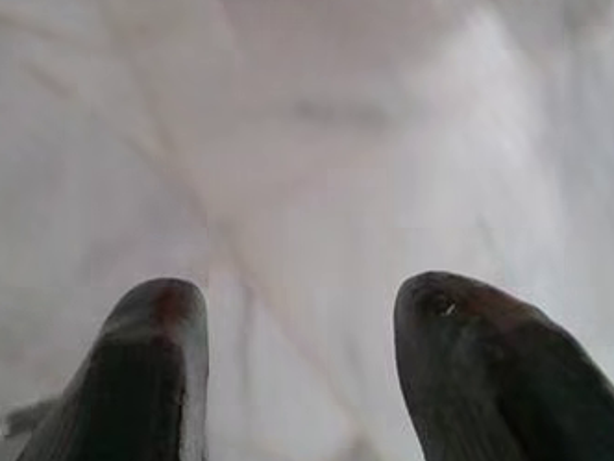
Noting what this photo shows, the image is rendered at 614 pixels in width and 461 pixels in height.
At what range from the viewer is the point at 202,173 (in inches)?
27.38

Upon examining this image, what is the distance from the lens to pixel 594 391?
6.8cm

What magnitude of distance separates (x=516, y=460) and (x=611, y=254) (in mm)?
677

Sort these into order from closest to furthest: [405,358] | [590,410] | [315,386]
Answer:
[590,410] → [405,358] → [315,386]

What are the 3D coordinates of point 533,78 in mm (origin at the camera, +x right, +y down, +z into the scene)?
(205, -138, 723)

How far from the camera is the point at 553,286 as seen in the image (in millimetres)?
688

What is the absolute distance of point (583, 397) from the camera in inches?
2.63

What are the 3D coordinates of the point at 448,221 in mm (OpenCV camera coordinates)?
(125, -7, 694)

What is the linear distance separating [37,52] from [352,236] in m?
0.37

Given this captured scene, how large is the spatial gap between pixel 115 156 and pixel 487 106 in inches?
13.78

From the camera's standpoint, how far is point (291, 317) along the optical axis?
66.7 cm

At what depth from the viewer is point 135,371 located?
67 mm

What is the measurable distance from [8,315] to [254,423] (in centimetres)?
24.9

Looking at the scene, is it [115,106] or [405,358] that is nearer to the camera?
[405,358]

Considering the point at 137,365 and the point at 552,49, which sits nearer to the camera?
the point at 137,365

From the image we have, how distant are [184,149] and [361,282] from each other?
0.678ft

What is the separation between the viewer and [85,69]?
74.0cm

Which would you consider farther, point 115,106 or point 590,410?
point 115,106

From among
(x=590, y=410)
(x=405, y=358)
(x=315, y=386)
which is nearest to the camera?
(x=590, y=410)

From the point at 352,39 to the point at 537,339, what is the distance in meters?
0.69

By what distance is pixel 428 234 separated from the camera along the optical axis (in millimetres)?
690

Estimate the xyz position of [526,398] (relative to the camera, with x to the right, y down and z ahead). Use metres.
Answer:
(0.019, 0.015, 0.067)

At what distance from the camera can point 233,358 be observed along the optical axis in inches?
25.94
